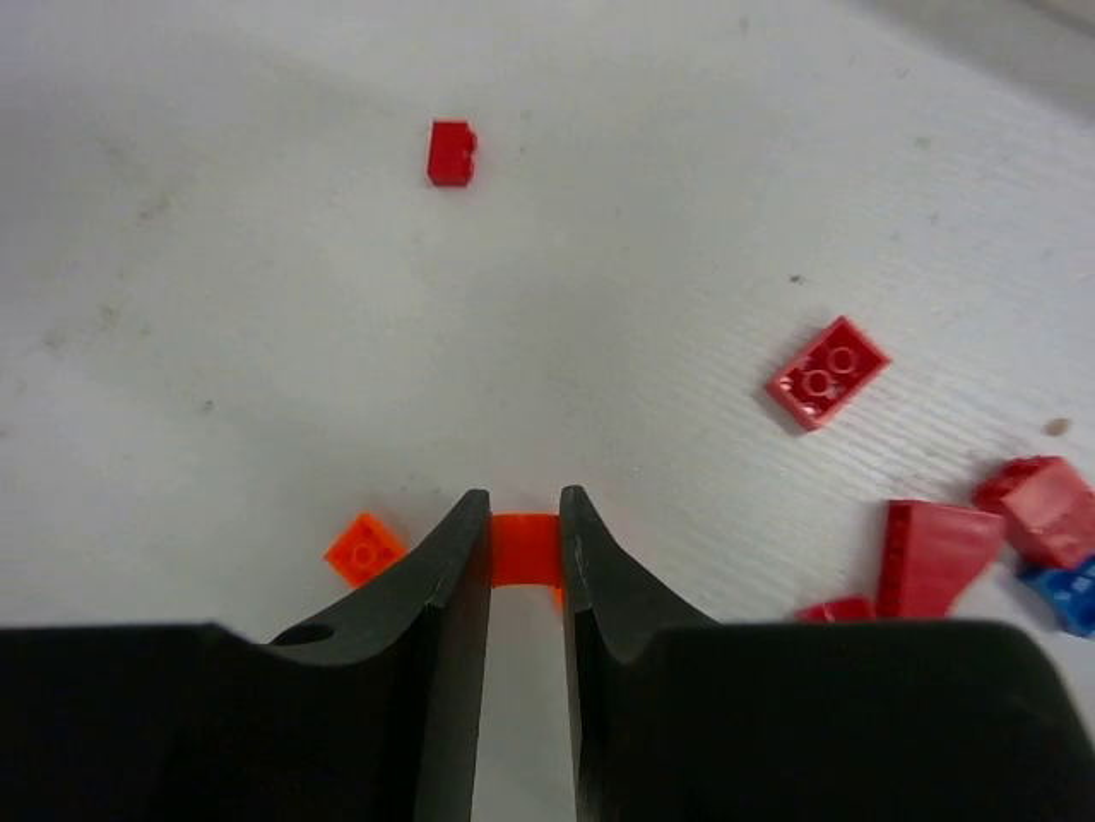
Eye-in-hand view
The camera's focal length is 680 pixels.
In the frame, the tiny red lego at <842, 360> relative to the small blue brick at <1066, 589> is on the left.
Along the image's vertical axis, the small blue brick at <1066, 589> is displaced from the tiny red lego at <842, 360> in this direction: down.
